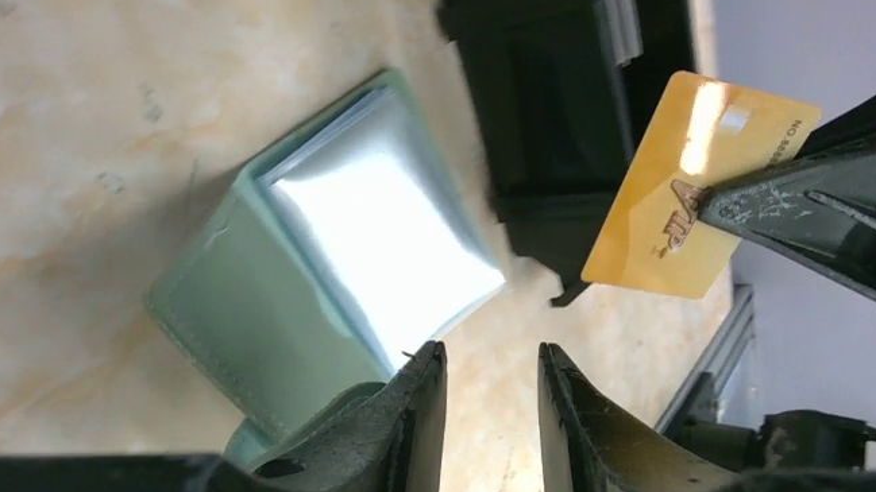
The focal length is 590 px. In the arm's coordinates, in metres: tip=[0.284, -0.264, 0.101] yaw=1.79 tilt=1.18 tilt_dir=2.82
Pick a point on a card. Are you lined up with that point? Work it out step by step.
Card: pixel (726, 131)
Where the gripper would land if lowered vertically: (297, 341)
Gap right in the picture ≈ 0.077 m
Gap up in the picture ≈ 0.070 m
Picture right, in the arm's axes = (cos(yaw), sin(yaw)) = (cos(1.79), sin(1.79)) = (-0.217, 0.976)
Picture up, in the arm's axes = (-sin(yaw), cos(yaw)) = (-0.976, -0.217)
Move = gap right × picture right + gap up × picture up = 0.077 × (-0.217, 0.976) + 0.070 × (-0.976, -0.217) = (-0.085, 0.060) m
Target = tip + move = (0.284, -0.264) + (-0.085, 0.060) = (0.199, -0.204) m
Length of the move = √((-0.085)² + 0.060²) = 0.104 m
Lined up (within 0.02 m)? 0.104 ≥ 0.02, so no
